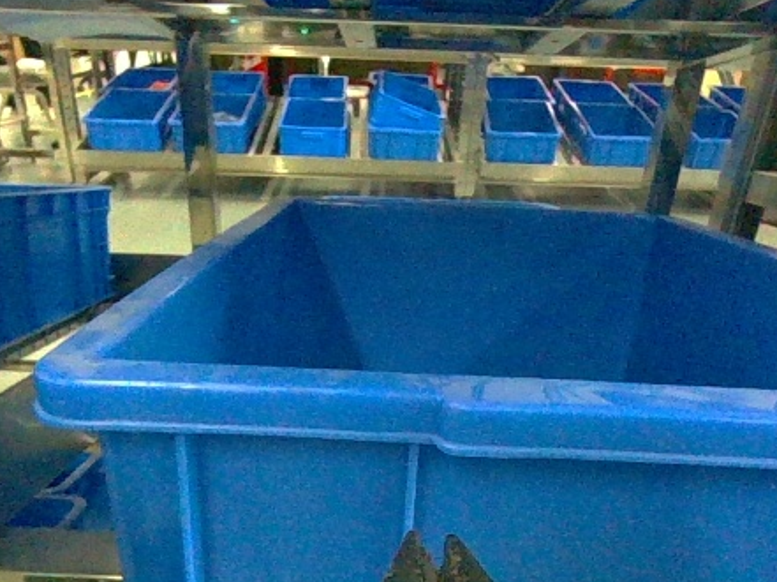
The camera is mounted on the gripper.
Is the gripper going to be short of the big blue crate located at column 416, row 383 even after moving 0.05 m in the direction it points?
Answer: yes
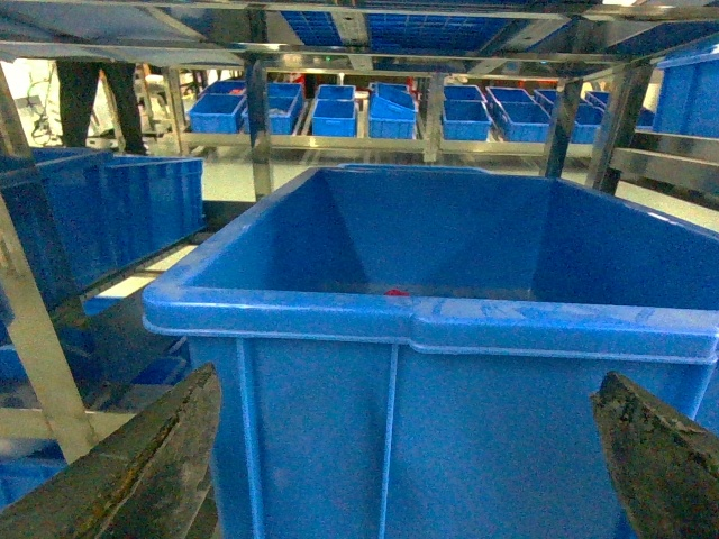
Is the gripper going to be short of the big blue crate located at column 425, row 414 even after moving 0.03 m in the direction it points?
Answer: yes
